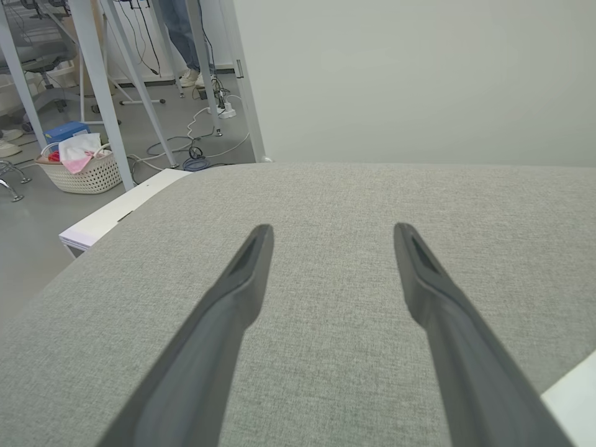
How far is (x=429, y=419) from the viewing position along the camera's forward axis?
150mm

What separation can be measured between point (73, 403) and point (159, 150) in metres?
1.519

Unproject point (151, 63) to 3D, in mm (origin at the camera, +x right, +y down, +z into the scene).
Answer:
(-1249, -1365, 2578)

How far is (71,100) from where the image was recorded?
235.3cm

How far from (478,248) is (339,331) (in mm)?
131

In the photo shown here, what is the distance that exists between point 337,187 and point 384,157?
0.337 m

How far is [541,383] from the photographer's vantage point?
0.494ft

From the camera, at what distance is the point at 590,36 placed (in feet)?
1.312

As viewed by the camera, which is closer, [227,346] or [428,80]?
[227,346]

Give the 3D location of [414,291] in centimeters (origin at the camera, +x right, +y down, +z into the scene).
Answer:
(3.2, 1.9, 8.1)

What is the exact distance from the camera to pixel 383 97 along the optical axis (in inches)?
21.74

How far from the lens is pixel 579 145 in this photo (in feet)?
1.630

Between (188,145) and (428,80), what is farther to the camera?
(188,145)

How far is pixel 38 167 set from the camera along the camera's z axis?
1.609m

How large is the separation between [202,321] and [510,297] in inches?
8.09

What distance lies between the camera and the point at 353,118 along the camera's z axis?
0.596 meters

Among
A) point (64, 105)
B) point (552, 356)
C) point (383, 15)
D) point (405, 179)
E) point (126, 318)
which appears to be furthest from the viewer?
point (64, 105)
